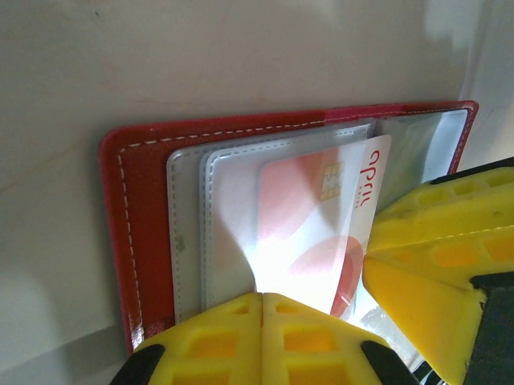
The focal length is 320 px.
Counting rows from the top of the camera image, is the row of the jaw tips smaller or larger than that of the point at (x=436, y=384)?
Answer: smaller
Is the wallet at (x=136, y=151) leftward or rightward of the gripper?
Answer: left
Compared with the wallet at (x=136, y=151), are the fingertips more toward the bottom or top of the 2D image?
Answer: bottom
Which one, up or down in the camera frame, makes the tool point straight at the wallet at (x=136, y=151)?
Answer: up
